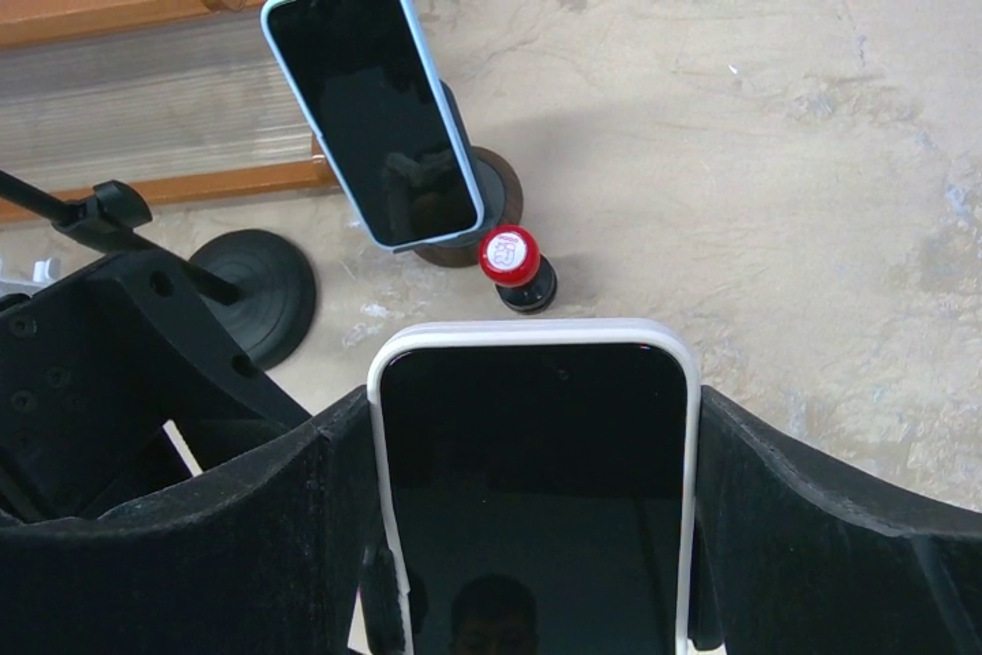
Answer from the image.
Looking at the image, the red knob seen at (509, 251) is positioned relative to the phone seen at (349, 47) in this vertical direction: down.
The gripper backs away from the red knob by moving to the right.
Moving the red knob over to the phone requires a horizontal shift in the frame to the left.
